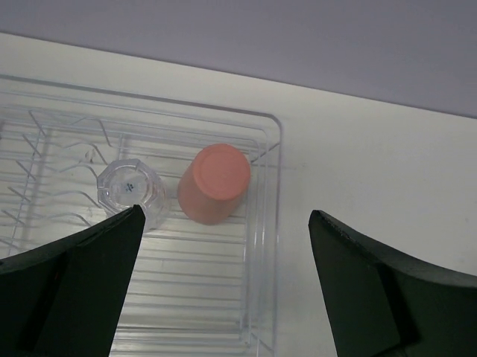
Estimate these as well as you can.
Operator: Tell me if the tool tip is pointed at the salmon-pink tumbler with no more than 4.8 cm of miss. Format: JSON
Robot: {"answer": false}
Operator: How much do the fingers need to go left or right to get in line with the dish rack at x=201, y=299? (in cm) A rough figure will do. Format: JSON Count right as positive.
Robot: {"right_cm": -5}
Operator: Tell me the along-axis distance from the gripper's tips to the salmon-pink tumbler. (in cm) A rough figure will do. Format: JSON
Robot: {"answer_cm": 10}
